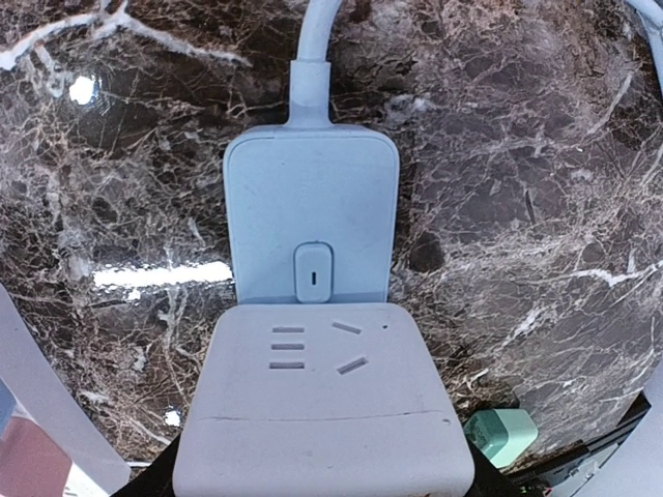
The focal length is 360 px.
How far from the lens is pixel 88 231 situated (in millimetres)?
110

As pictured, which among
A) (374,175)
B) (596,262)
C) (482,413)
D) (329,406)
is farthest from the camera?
(482,413)

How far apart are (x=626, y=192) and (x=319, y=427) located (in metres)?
0.178

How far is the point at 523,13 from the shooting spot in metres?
0.092

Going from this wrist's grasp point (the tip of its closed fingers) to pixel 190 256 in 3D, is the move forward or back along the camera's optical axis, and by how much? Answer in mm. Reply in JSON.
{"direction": "forward", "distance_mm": 26}

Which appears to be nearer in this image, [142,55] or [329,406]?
[329,406]

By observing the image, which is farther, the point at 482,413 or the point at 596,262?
the point at 482,413

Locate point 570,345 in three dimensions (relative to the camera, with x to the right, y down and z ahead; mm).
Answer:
(151, 58, 174)

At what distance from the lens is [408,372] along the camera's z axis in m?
0.074

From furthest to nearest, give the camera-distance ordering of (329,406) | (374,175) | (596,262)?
(596,262) > (374,175) > (329,406)

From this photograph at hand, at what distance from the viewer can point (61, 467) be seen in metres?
0.119

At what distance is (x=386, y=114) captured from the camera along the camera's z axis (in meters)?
0.105

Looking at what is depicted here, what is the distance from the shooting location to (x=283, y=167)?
0.082 m

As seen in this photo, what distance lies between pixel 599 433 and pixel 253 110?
1.409 ft

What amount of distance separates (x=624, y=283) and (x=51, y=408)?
1.054 feet

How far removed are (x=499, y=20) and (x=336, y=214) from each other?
9.0cm

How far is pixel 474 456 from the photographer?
62mm

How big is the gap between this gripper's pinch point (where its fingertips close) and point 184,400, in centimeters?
9.2

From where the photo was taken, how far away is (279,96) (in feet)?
0.326

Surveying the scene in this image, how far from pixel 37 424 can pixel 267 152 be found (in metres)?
0.162

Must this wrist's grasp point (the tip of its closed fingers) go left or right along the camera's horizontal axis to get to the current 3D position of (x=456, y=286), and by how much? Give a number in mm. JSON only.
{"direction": "right", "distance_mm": 55}

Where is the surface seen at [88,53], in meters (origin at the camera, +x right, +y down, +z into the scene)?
(-0.073, -0.061, 0.083)

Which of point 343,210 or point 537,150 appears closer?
point 343,210

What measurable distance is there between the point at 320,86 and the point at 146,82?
5.5cm

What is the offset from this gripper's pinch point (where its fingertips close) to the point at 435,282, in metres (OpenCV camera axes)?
(0.045, -0.039, 0.043)

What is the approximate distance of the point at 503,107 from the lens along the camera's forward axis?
0.352 feet

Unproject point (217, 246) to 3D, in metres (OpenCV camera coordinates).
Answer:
(-0.036, -0.001, 0.119)
